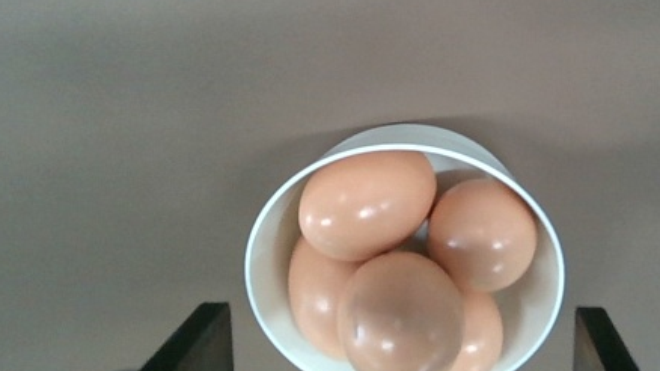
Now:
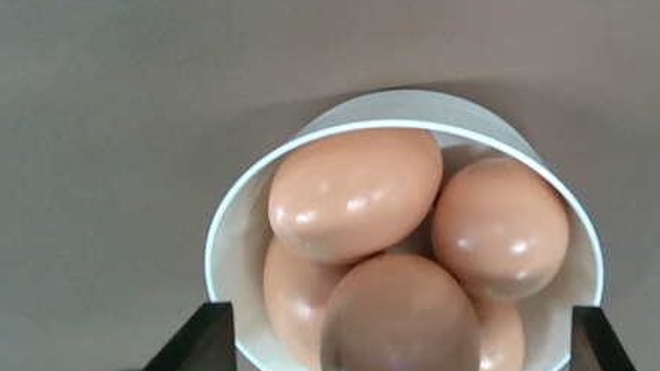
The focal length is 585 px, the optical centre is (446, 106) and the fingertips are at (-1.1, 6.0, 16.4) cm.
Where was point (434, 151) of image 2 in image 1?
[430, 173]
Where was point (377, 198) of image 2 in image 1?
[384, 207]
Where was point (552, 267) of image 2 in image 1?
[523, 265]
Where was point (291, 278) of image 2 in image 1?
[313, 273]
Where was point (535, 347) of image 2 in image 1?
[511, 334]
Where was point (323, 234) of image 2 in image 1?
[341, 235]
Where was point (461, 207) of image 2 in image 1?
[451, 216]
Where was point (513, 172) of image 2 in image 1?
[493, 189]
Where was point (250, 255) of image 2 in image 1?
[279, 257]
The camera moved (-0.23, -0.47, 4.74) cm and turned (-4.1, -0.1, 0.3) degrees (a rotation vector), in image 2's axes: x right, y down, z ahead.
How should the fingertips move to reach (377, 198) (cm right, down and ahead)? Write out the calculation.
Match in image 1: (384, 207)
Lens distortion: small
Corrected for the turn = (384, 207) rotated by (4.1, 0.1, -0.3) degrees = (386, 165)
Shift in y = 165 - 198 = -33 px
Pixels from centre = 165 - 106 = 59 px
Depth = (focal length * move down - pixels from centre * move ahead) / shift = (585 * (-0.47) - 59 * 4.74) / (-33) = (-274.95 - 279.66) / (-33) = -554.61 / (-33) = 16.8 cm
Right of the camera = (x - centre x) * depth / focal length = (377 - 446) * 16.8 / 585 = -2.0 cm
Down from the camera = (y - centre y) * depth / focal length = (198 - 106) * 16.8 / 585 = 2.6 cm
From the fingertips = (right, down, depth) - fingertips = (-2.0, 2.6, 16.8) - (-1.1, 6.0, 16.4) = (-0.9, -3.4, 0.4) cm
Between the fingers? no
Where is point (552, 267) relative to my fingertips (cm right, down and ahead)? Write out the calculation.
Match in image 1: (523, 265)
Lens distortion: small
Corrected for the turn = (523, 265) rotated by (4.1, 0.1, -0.3) degrees = (523, 220)
Shift in y = 220 - 267 = -47 px
Pixels from centre = 220 - 106 = 114 px
Depth = (focal length * move down - pixels from centre * move ahead) / shift = (585 * (-0.47) - 114 * 4.74) / (-47) = (-274.95 - 540.36) / (-47) = -815.31 / (-47) = 17.3 cm
Right of the camera = (x - centre x) * depth / focal length = (552 - 446) * 17.3 / 585 = 3.1 cm
Down from the camera = (y - centre y) * depth / focal length = (267 - 106) * 17.3 / 585 = 4.8 cm
From the fingertips = (right, down, depth) - fingertips = (3.1, 4.8, 17.3) - (-1.1, 6.0, 16.4) = (4.2, -1.2, 0.9) cm
Between the fingers? maybe
